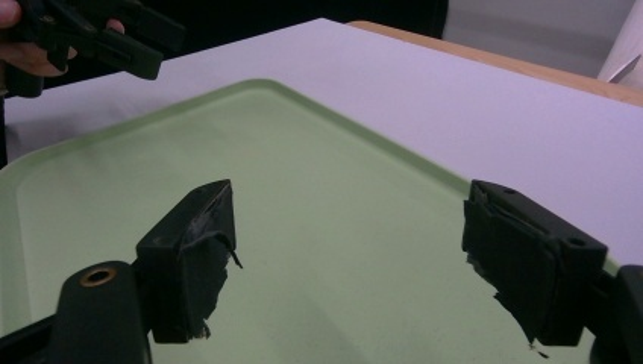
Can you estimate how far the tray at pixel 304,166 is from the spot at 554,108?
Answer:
25.9 cm.
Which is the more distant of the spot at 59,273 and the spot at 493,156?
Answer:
The spot at 493,156.
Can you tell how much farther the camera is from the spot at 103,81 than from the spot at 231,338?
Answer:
26.6 cm.
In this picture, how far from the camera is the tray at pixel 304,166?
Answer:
27.5 cm.
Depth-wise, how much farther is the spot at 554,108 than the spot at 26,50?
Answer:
7.5 cm.
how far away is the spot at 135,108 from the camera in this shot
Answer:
37.3 cm.
